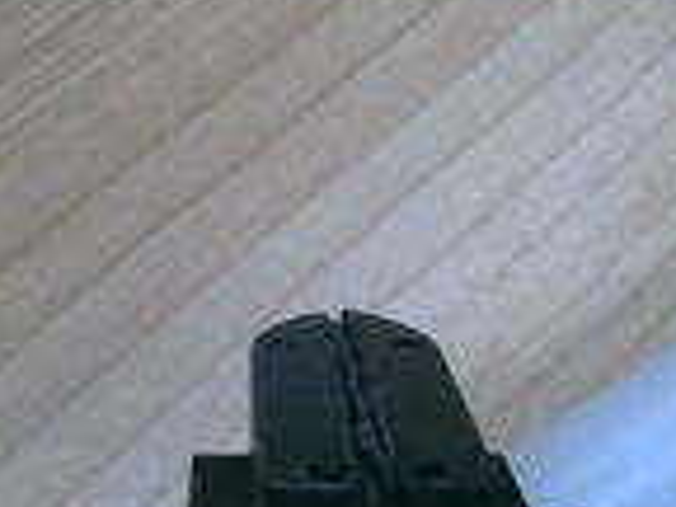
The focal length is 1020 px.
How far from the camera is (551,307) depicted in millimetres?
139

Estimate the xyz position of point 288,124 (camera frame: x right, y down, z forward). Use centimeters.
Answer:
(-0.8, -1.8, 14.9)

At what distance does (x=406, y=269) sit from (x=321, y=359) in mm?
47

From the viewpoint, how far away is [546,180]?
0.481 feet

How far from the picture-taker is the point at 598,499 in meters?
0.099

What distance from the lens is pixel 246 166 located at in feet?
0.478

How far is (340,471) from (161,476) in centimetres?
5.5

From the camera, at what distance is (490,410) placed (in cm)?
13.3

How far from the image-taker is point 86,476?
4.99 inches

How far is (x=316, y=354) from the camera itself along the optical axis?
9.6 centimetres

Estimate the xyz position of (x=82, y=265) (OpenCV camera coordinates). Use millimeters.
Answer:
(-36, 2, 139)

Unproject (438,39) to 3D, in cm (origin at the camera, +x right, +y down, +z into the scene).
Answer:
(1.4, -3.1, 15.6)

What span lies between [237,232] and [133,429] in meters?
0.031

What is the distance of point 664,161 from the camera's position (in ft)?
0.488

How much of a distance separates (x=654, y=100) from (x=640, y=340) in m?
0.037

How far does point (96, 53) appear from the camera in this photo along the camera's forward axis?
15.3 centimetres

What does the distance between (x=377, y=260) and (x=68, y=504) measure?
0.053 meters
